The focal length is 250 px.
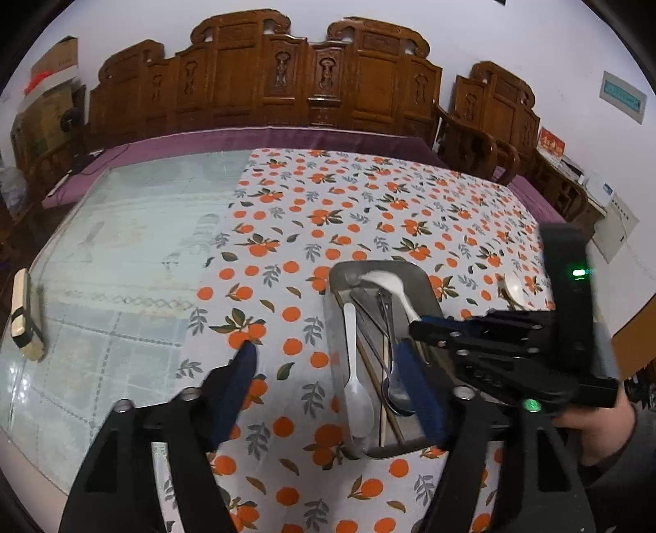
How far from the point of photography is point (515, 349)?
125 mm

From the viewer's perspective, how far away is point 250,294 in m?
0.309

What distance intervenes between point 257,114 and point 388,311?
1.194 meters

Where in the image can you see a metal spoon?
(396, 381)

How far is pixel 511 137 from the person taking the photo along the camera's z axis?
1.073m

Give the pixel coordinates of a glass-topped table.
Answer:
(123, 246)

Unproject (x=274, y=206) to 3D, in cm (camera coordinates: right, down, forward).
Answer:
(-9.4, -12.9, 43.0)

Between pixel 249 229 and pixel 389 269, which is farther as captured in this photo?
pixel 249 229

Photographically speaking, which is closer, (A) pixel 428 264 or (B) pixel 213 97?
(A) pixel 428 264

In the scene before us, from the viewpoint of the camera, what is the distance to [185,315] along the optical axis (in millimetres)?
280

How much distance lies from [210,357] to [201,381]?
3.0cm

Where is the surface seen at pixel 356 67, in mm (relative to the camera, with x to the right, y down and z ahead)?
(140, -1041, 908)

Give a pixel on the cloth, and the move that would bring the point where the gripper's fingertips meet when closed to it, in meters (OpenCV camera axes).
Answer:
(369, 197), offset (0.085, -0.198, 0.352)

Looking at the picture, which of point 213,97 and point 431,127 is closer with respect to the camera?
point 213,97

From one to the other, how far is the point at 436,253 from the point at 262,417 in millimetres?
357

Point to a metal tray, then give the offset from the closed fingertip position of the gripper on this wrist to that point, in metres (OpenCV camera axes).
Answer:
(422,279), offset (0.116, -0.034, 0.162)

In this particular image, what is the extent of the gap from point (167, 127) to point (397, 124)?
1.234 m

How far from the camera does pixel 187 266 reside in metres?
0.330

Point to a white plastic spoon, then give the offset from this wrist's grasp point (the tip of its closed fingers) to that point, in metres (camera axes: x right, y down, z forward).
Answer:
(356, 386), offset (0.030, 0.076, 0.114)

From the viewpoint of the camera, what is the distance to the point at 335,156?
23.54 inches

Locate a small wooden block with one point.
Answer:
(25, 316)

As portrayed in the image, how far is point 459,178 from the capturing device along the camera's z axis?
63.3 cm

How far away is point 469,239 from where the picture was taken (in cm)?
44.0
